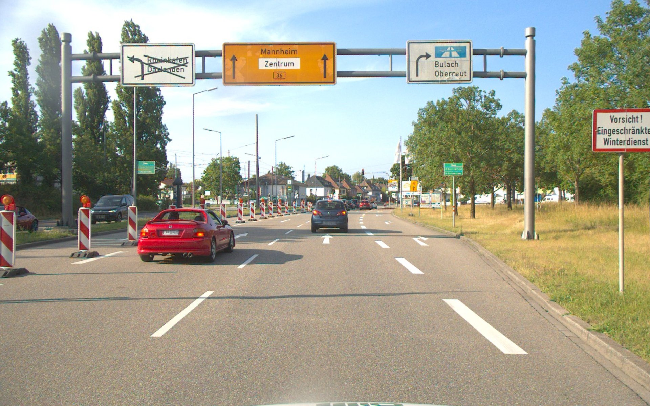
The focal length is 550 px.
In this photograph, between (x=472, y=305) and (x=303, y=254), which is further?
(x=303, y=254)

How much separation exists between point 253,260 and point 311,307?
235 inches

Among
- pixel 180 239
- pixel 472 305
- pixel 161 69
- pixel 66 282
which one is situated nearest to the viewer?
pixel 472 305

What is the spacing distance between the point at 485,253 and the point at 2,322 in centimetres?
1256

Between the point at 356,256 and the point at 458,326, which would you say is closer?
the point at 458,326

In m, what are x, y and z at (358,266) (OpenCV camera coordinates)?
(0.64, 1.44, 12.37)

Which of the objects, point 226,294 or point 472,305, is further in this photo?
point 226,294

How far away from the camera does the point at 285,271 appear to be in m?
11.5

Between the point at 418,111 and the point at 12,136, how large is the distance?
38516 millimetres

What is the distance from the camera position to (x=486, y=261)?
13876 millimetres

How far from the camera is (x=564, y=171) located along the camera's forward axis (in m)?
32.0

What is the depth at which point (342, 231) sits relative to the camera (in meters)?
25.1

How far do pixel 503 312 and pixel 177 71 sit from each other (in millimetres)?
16144

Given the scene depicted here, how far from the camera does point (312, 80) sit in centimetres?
2014

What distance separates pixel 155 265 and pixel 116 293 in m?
3.79

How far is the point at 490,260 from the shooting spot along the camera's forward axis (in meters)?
14.2

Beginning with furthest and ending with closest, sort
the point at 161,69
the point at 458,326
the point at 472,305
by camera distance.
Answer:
the point at 161,69, the point at 472,305, the point at 458,326

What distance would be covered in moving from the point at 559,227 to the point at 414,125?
2826 cm

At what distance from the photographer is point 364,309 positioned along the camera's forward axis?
780cm

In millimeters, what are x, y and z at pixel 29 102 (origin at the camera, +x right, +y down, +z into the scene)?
(-43484, -13380, 78990)

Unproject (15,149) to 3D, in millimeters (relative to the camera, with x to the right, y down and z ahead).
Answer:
(-29271, -4475, 50796)

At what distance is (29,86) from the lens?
78072mm

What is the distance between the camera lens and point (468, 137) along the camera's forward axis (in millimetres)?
38525
